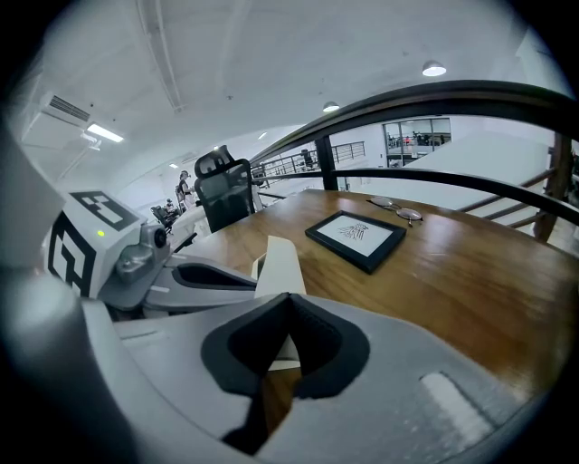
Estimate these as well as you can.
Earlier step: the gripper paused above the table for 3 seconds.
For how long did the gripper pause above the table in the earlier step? The gripper paused above the table for 3 seconds.
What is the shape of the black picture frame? Rectangular.
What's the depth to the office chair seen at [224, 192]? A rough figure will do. 95 centimetres.
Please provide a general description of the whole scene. A grey gripper with black pads is positioned at a brown wooden table, on which a black picture frame and a pair of eyeglasses rest. A black office chair stands beyond the table, and dark railings are visible in a bright interior with white walls and a white ceiling.
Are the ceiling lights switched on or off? Switched on.
